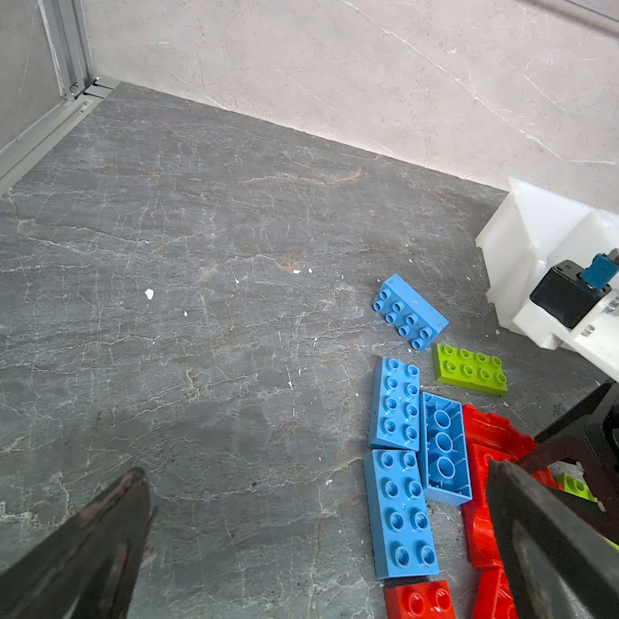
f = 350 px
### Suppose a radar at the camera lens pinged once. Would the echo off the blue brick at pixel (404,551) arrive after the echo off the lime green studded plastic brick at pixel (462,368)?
no

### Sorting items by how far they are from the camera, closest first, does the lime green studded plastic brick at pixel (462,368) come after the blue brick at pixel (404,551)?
yes

